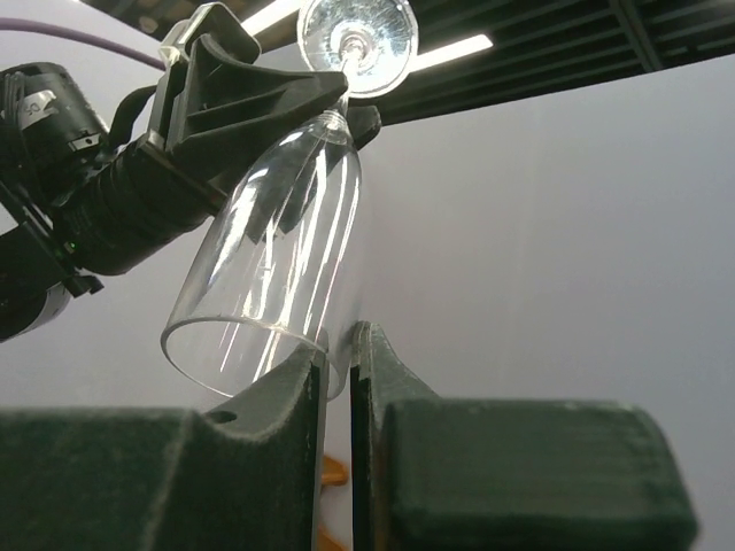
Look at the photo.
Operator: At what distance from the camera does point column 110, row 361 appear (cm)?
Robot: 66.1 centimeters
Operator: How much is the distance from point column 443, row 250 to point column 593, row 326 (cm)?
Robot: 27.6 centimeters
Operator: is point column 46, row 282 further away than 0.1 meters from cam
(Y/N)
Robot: Y
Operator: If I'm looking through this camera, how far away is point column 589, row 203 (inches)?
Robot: 25.2 inches
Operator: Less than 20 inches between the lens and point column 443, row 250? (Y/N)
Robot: N
